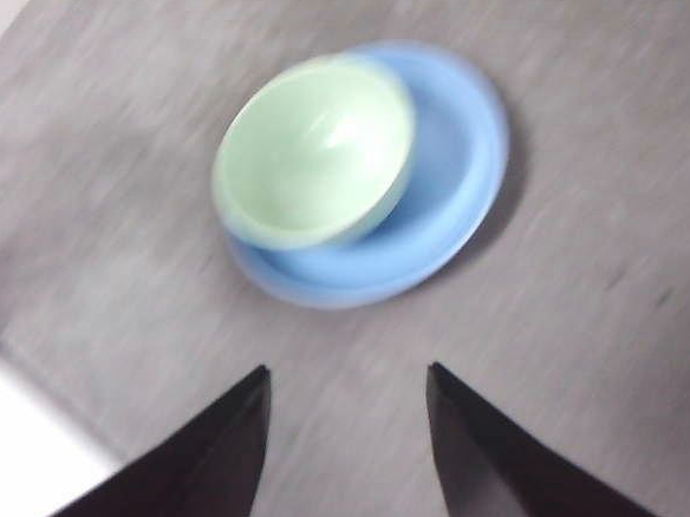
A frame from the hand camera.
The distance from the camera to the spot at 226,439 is 9.0 centimetres.
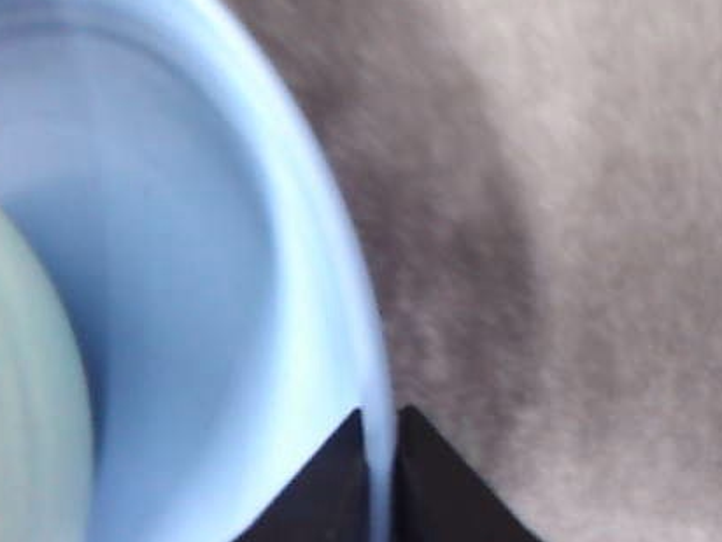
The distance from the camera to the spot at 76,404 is 13.5 centimetres.
